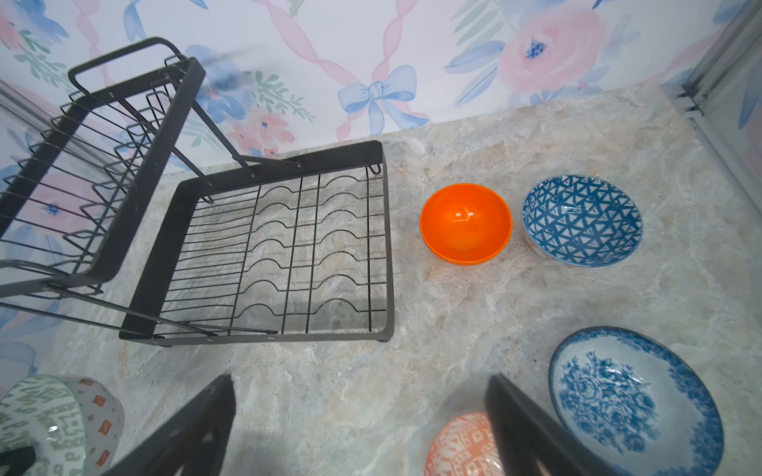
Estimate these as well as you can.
### Let me know if the blue geometric bowl at (582, 220) or the plain orange bowl at (465, 222) is nearer to the fingertips.
Nearer: the plain orange bowl

### how much distance between gripper fingers and the blue-and-white floral bowl at (635, 404)
Report lengths in centimetres.
About 33.5 centimeters straight-line.

